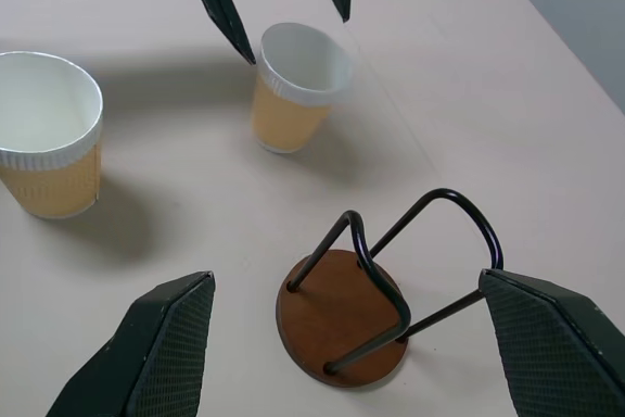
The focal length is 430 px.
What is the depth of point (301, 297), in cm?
31.6
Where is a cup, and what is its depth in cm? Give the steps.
Location: (32, 106)
Opposite edges: (32, 52), (32, 213)
Size in pixels = 213 - 52 = 161 px
True size: about 10.0 cm
Distance from the camera = focal length * true size / size in pixels = 430 * 10.0 / 161 = 26.7 cm
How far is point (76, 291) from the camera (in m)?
0.278
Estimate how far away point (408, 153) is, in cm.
43.4
